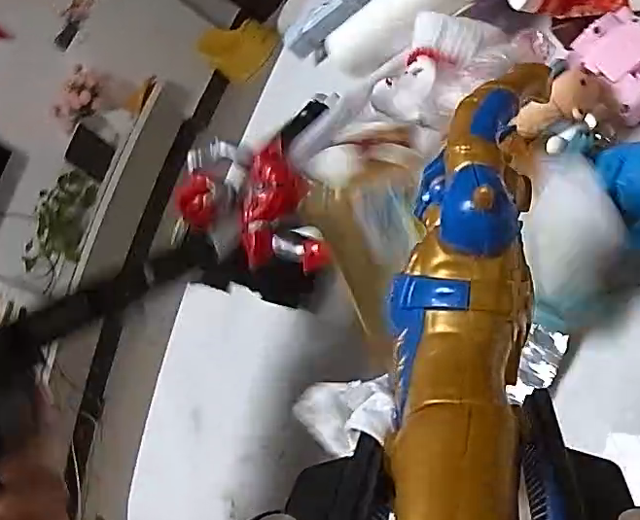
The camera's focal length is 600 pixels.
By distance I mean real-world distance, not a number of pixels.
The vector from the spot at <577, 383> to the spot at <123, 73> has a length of 2.76 meters.
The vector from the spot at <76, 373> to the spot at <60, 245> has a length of 0.54 meters.
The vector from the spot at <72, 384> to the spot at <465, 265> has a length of 2.61 meters.
